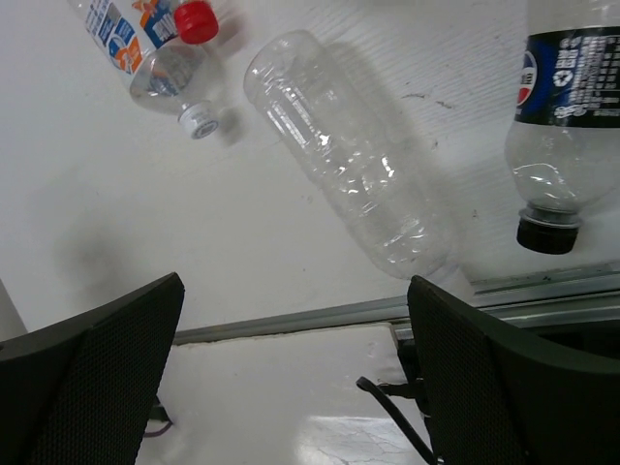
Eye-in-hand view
- In standard pixel coordinates, does the black label @ x=569, y=87 have a larger x-coordinate than the red cap @ x=195, y=16? Format: JSON
- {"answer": "yes"}
- In the camera image, the red cap @ x=195, y=16 is present on which side of the black label @ x=569, y=87: right or left? Format: JSON
- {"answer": "left"}
